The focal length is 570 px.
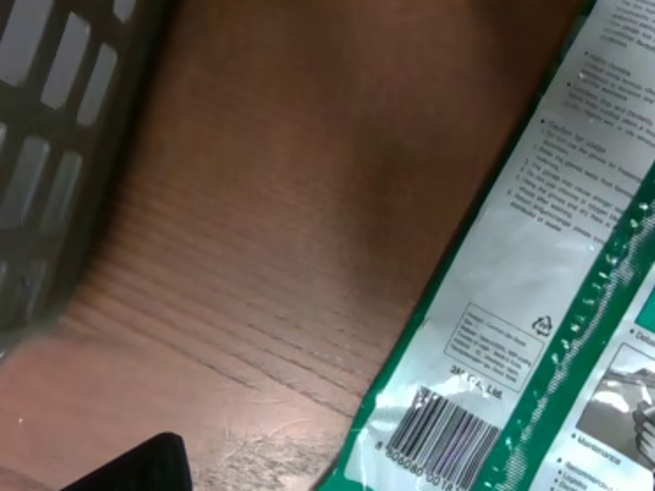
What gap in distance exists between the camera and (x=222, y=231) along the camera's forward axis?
0.811ft

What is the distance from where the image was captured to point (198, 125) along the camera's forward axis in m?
0.251

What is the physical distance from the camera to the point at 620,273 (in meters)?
0.210

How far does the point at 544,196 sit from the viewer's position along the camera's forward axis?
0.719 ft

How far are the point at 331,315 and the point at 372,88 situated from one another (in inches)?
3.81

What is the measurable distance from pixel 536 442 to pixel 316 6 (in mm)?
201

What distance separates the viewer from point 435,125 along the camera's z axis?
239 millimetres

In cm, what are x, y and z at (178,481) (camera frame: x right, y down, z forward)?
(-2.5, 4.0, 10.1)

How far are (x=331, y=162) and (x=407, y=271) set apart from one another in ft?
0.182

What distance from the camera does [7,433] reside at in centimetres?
25.3

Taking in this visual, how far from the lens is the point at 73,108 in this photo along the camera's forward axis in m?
0.191

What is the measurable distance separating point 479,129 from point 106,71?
14.0 centimetres

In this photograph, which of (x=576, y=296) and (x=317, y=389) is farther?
(x=317, y=389)

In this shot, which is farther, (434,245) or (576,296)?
(434,245)

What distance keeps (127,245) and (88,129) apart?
0.060 m

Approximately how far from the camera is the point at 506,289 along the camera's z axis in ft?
0.720

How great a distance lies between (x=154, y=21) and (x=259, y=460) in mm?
181

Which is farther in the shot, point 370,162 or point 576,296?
point 370,162

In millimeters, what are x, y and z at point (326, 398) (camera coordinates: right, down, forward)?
(0, 63, 237)

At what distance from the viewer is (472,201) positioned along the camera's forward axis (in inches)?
9.21

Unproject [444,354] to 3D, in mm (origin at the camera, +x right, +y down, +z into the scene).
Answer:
(47, 43, 221)
